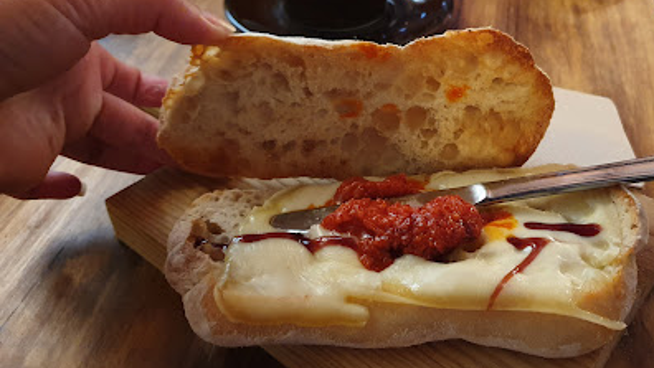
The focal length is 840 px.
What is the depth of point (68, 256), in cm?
39.2
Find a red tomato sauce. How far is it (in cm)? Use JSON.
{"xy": [405, 228], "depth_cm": 35.0}
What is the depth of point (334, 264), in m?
0.344
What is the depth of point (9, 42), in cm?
33.3
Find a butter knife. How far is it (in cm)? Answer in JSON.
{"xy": [545, 182], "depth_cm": 38.0}
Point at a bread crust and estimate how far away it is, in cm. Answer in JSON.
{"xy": [400, 316], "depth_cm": 33.2}
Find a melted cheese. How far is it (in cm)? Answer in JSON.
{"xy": [420, 279], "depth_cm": 33.6}
